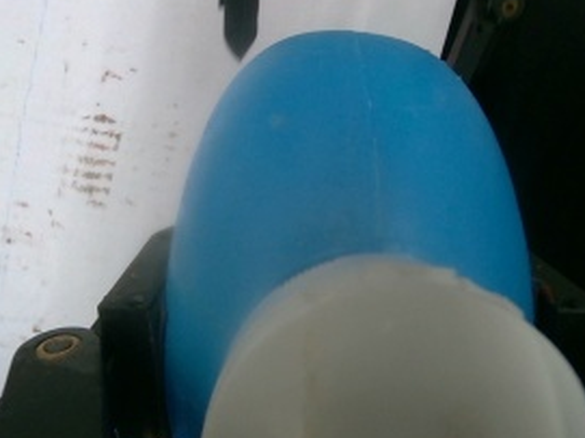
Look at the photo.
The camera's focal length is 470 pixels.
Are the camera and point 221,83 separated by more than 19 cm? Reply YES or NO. YES
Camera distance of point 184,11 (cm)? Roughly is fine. Maybe 36 cm.
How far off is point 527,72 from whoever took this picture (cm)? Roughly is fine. Roughly 45 cm.
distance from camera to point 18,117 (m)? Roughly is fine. Looks like 0.36 m.
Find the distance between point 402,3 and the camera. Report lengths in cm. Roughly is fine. 36 cm from the camera.
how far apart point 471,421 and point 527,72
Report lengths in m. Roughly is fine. It comes to 0.48 m.
